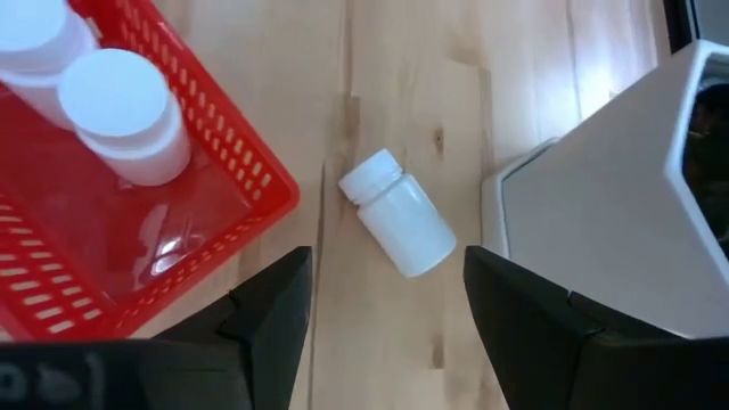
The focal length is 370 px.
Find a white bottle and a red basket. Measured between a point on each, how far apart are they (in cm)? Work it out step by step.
White bottle: at (401, 218), depth ~ 20.5 cm
Red basket: at (112, 244), depth ~ 18.8 cm
Offset across the image ~ 15.0 cm
Depth offset = 20.5 - 18.8 = 1.7 cm
Straight-line distance = sqrt(offset across the image**2 + depth offset**2) = sqrt(15.0**2 + 1.7**2) = 15.1 cm
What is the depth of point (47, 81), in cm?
14.6
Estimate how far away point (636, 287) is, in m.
0.16
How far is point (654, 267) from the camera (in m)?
0.15
